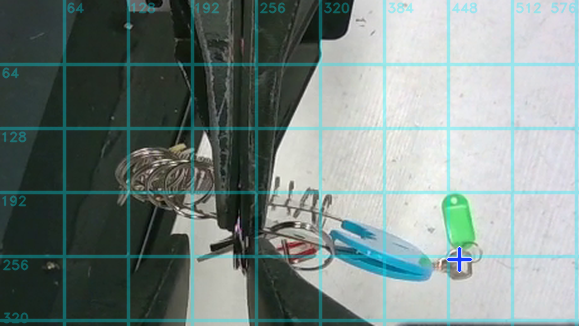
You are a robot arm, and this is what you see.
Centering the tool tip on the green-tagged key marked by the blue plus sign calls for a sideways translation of 20.6 cm to the right.
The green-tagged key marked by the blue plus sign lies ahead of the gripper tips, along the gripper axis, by 14.8 cm.
